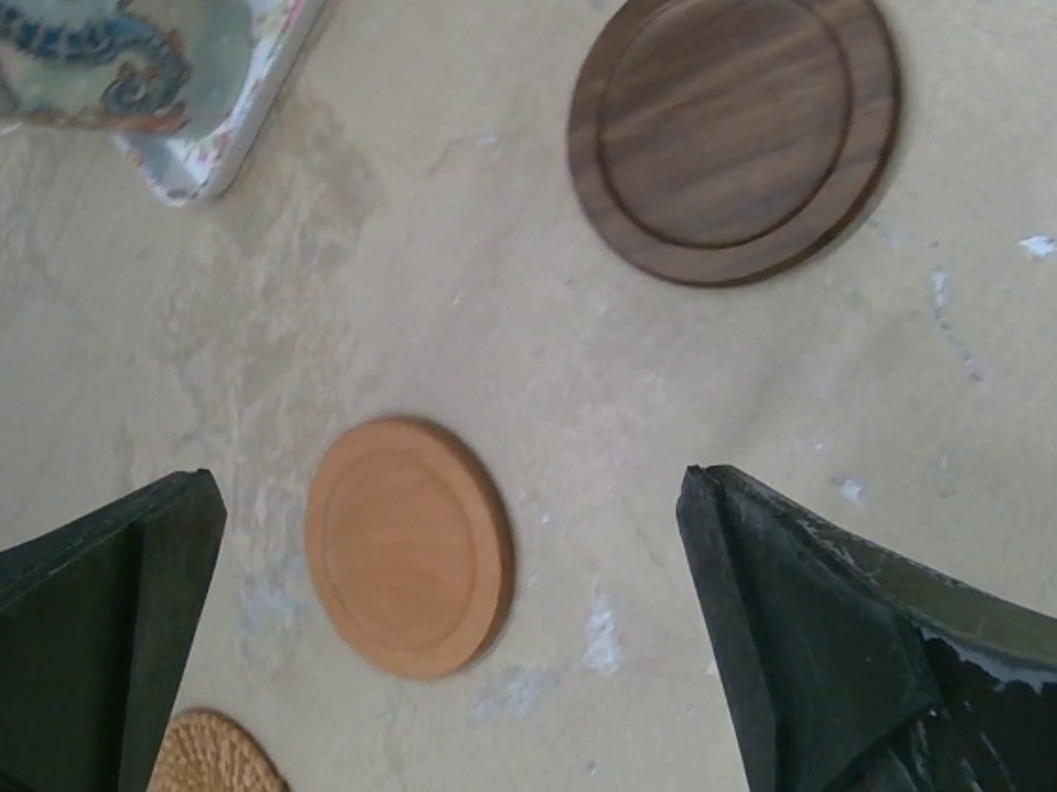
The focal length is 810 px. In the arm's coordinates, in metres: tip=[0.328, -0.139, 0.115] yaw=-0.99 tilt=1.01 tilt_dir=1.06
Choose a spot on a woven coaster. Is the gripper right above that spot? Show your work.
Woven coaster: at (211, 755)
Spot straight below the gripper: (676, 443)
Gap right in the picture ≈ -0.208 m
Gap up in the picture ≈ -0.145 m
Picture right, in the arm's axes = (cos(yaw), sin(yaw)) = (cos(-0.99), sin(-0.99)) = (0.549, -0.836)
Picture up, in the arm's axes = (-sin(yaw), cos(yaw)) = (0.836, 0.549)
Move = gap right × picture right + gap up × picture up = -0.208 × (0.549, -0.836) + (-0.145) × (0.836, 0.549) = (-0.235, 0.094) m
Target = tip + move = (0.328, -0.139) + (-0.235, 0.094) = (0.093, -0.045) m
Distance to move = √((-0.235)² + 0.094²) = 0.253 m
Lined up (within 0.02 m)? 0.253 ≥ 0.02, so no
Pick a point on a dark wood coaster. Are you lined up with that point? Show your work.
Dark wood coaster: at (735, 92)
Spot straight below the gripper: (676, 443)
Gap right in the picture ≈ 0.021 m
Gap up in the picture ≈ 0.094 m
Picture right, in the arm's axes = (cos(yaw), sin(yaw)) = (cos(-0.99), sin(-0.99)) = (0.549, -0.836)
Picture up, in the arm's axes = (-sin(yaw), cos(yaw)) = (0.836, 0.549)
Move = gap right × picture right + gap up × picture up = 0.021 × (0.549, -0.836) + 0.094 × (0.836, 0.549) = (0.090, 0.034) m
Target = tip + move = (0.328, -0.139) + (0.090, 0.034) = (0.418, -0.105) m
Distance to move = √(0.090² + 0.034²) = 0.096 m
Lined up (within 0.02 m)? 0.096 ≥ 0.02, so no
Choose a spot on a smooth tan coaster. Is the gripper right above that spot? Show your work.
Smooth tan coaster: at (410, 537)
Spot straight below the gripper: (676, 443)
Gap right in the picture ≈ -0.093 m
Gap up in the picture ≈ -0.037 m
Picture right, in the arm's axes = (cos(yaw), sin(yaw)) = (cos(-0.99), sin(-0.99)) = (0.549, -0.836)
Picture up, in the arm's axes = (-sin(yaw), cos(yaw)) = (0.836, 0.549)
Move = gap right × picture right + gap up × picture up = -0.093 × (0.549, -0.836) + (-0.037) × (0.836, 0.549) = (-0.082, 0.057) m
Target = tip + move = (0.328, -0.139) + (-0.082, 0.057) = (0.246, -0.082) m
Distance to move = √((-0.082)² + 0.057²) = 0.100 m
Lined up (within 0.02 m)? 0.100 ≥ 0.02, so no
